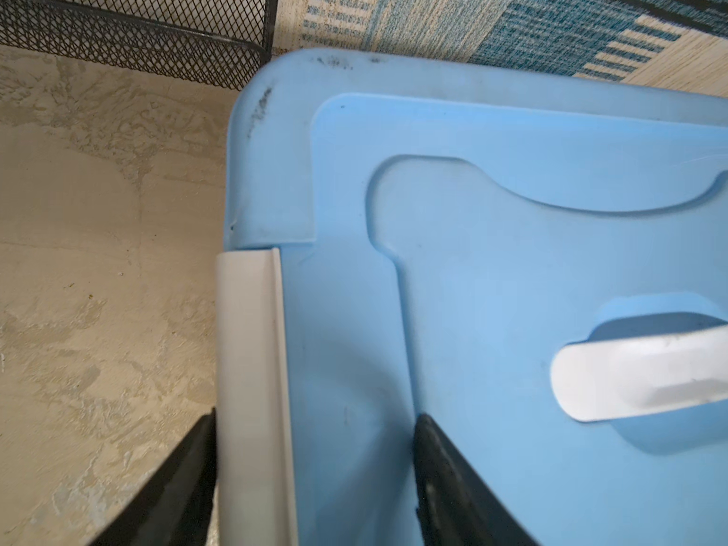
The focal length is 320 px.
The TCP, moving up or down in the tool frame to center on the blue lid, needs to go 4.5 centimeters up.
With respect to the gripper tips, the lateral displacement of the white handle at x=639, y=375 is 12.2 centimeters to the right.
The white handle at x=639, y=375 lies ahead of the gripper tips, along the gripper axis, by 2.4 centimeters.
The off-center distance of the blue lid from the gripper centerline is 6.9 centimeters to the right.
The remaining forward travel before the fingers are even with the blue lid is 5.2 centimeters.
